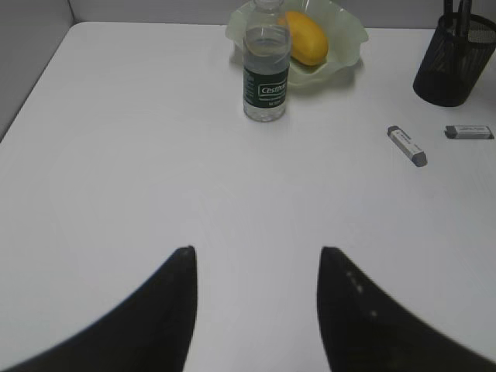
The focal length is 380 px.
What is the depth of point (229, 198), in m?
0.430
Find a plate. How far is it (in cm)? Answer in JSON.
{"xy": [349, 55], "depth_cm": 57.2}
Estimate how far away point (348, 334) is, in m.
0.088
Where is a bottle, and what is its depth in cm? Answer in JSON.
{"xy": [265, 74], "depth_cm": 46.3}
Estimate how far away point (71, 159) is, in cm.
46.4
